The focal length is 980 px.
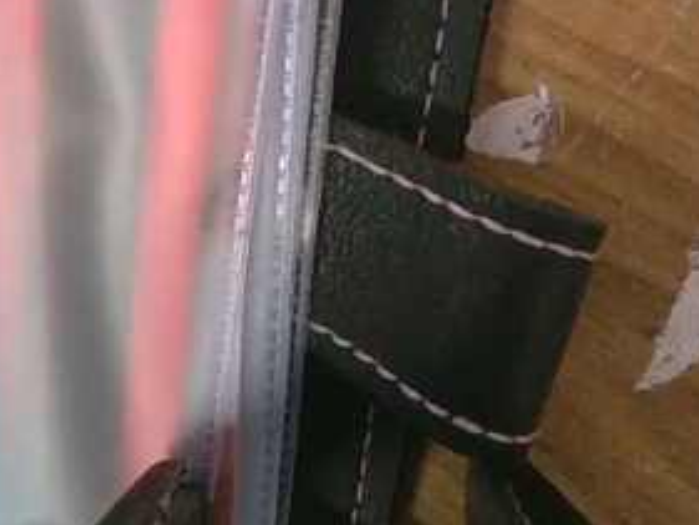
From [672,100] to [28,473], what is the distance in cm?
6.8

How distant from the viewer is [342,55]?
8.5cm

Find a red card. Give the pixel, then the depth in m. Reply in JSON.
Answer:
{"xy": [197, 73], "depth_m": 0.076}

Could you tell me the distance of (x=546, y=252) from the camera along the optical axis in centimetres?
7.7

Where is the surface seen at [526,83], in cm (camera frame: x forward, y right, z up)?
(8.7, 1.6, 1.6)

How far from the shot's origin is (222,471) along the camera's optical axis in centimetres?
9.3

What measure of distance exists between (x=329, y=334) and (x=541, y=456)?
0.087ft

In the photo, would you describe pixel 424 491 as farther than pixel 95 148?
Yes

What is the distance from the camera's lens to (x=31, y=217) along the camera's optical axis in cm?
8.3

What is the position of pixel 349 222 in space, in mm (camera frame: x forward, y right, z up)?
(81, 0, 3)

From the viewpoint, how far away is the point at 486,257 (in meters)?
0.078

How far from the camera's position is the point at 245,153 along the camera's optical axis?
7.8 cm

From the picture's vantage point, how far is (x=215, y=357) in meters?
0.086

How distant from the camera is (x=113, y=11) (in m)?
0.075

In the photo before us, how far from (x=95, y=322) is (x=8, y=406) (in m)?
0.013

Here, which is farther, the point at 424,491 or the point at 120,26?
the point at 424,491
